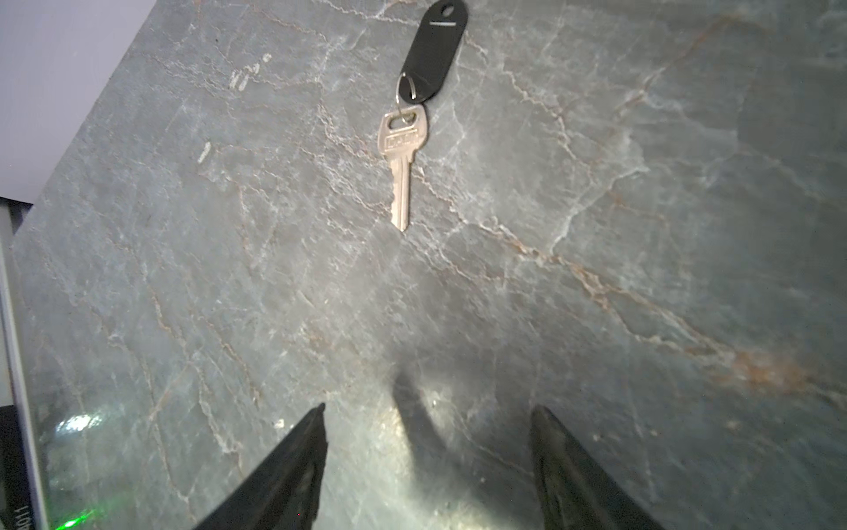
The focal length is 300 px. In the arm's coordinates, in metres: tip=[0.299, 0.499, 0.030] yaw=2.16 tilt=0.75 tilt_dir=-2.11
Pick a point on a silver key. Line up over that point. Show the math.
Silver key: at (401, 140)
Spot straight below the gripper: (442, 409)
Offset right in the image ≈ -0.017 m
Offset up in the image ≈ 0.105 m
Image right, in the arm's axes = (cos(yaw), sin(yaw)) = (cos(2.16), sin(2.16)) = (-0.556, 0.831)
Image up, in the arm's axes = (-sin(yaw), cos(yaw)) = (-0.831, -0.556)
Move = offset right × image right + offset up × image up = -0.017 × (-0.556, 0.831) + 0.105 × (-0.831, -0.556) = (-0.078, -0.073) m
Target = tip + move = (0.299, 0.499) + (-0.078, -0.073) = (0.221, 0.426) m
Length of the move = √((-0.078)² + (-0.073)²) = 0.107 m
Already lined up (within 0.02 m)? 0.107 ≥ 0.02, so no
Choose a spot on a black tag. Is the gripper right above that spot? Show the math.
Black tag: at (428, 63)
Spot straight below the gripper: (442, 409)
Offset right in the image ≈ -0.003 m
Offset up in the image ≈ 0.138 m
Image right, in the arm's axes = (cos(yaw), sin(yaw)) = (cos(2.16), sin(2.16)) = (-0.556, 0.831)
Image up, in the arm's axes = (-sin(yaw), cos(yaw)) = (-0.831, -0.556)
Move = offset right × image right + offset up × image up = -0.003 × (-0.556, 0.831) + 0.138 × (-0.831, -0.556) = (-0.113, -0.079) m
Target = tip + move = (0.299, 0.499) + (-0.113, -0.079) = (0.186, 0.420) m
Length of the move = √((-0.113)² + (-0.079)²) = 0.138 m
Lined up (within 0.02 m)? 0.138 ≥ 0.02, so no
